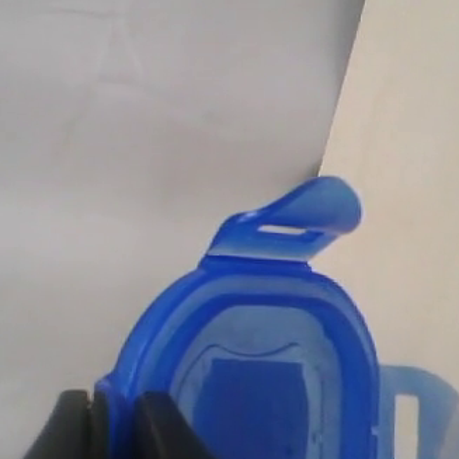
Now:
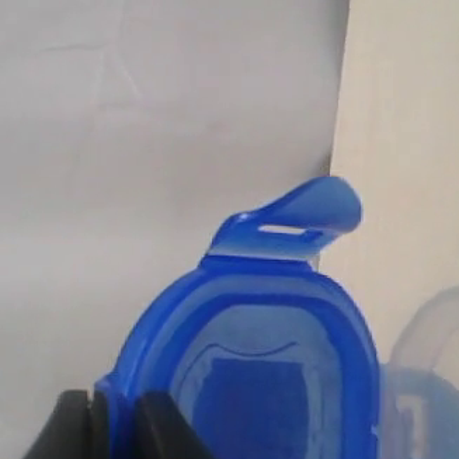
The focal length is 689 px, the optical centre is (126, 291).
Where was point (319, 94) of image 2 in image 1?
[317, 99]
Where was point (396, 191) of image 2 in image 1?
[386, 207]
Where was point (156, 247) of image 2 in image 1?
[139, 232]
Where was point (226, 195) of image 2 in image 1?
[215, 188]
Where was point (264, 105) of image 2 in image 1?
[263, 102]
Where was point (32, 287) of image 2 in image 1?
[8, 258]
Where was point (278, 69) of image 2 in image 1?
[282, 67]
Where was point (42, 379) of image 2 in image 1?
[7, 355]
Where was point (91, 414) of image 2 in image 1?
on the gripper
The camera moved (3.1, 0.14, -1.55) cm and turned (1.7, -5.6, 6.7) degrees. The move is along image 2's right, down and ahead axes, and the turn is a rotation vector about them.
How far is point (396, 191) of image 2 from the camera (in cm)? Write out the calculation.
Same point in image 1: (386, 207)
Lens distortion: small
With the camera's turn undone = (386, 207) rotated by (-1.7, 5.6, -6.7) degrees = (454, 190)
Parallax in x = 454 − 396 = 58 px
Pixels from centre = 454 − 126 = 328 px
Depth = (focal length × move right − pixels from centre × move ahead) ÷ parallax = (689 × 3.1 − 328 × (-1.55)) ÷ 58 = (2135.9 − (-508.4)) ÷ 58 = 2644.3 ÷ 58 = 45.6 cm
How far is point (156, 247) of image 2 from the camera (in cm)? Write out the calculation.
Same point in image 1: (139, 232)
Lens distortion: small
With the camera's turn undone = (139, 232) rotated by (-1.7, 5.6, -6.7) degrees = (201, 247)
Parallax in x = 201 − 156 = 45 px
Pixels from centre = 201 − 126 = 75 px
Depth = (focal length × move right − pixels from centre × move ahead) ÷ parallax = (689 × 3.1 − 75 × (-1.55)) ÷ 45 = (2135.9 − (-116.25)) ÷ 45 = 2252.15 ÷ 45 = 50.0 cm
